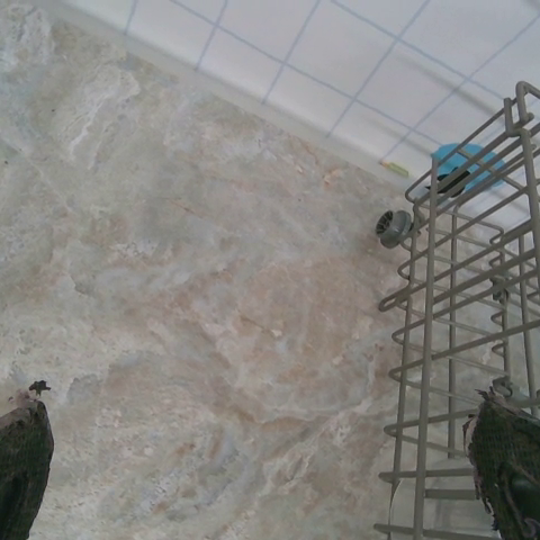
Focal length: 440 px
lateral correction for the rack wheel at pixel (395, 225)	right
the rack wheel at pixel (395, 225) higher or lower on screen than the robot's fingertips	higher
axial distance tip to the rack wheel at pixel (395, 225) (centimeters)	29
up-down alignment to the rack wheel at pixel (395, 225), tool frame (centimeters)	down by 7
